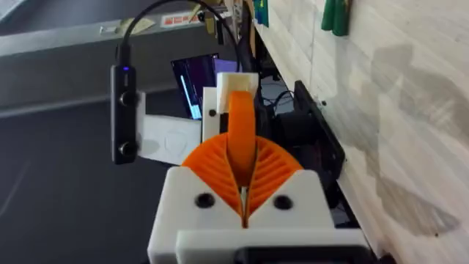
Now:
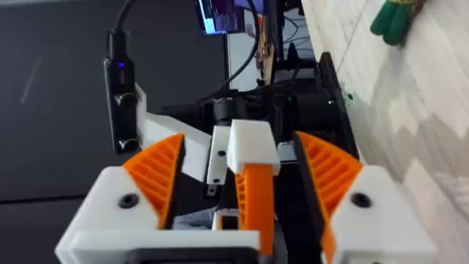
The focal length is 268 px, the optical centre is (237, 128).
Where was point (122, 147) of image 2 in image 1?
[121, 152]
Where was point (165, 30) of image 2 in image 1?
hidden
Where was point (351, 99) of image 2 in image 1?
[325, 105]
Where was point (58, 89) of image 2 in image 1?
[44, 190]
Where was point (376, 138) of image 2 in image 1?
[351, 121]
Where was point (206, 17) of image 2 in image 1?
[192, 104]
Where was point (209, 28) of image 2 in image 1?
[195, 113]
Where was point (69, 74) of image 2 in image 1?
[56, 173]
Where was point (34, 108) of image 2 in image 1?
[14, 214]
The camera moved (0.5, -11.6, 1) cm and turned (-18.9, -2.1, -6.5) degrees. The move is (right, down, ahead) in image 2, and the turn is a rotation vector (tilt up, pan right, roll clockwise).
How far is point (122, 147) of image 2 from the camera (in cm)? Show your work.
In image 1: (121, 152)
Lens distortion: small
Corrected for the turn = (121, 152) rotated by (18.9, 2.1, 6.5) degrees = (132, 50)
Disparity in y = 50 - 147 = -97 px
Pixels from centre = 50 - 128 = -78 px
Depth = (focal length * move down - pixels from centre * move ahead) / disparity = (268 * (-11.6) - (-78) * 1) / (-97) = (-3108.8 - (-78)) / (-97) = -3030.8 / (-97) = 31.2 cm
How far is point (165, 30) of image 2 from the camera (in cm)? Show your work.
In image 1: hidden, so can't triangulate
Depth: about 353.3 cm
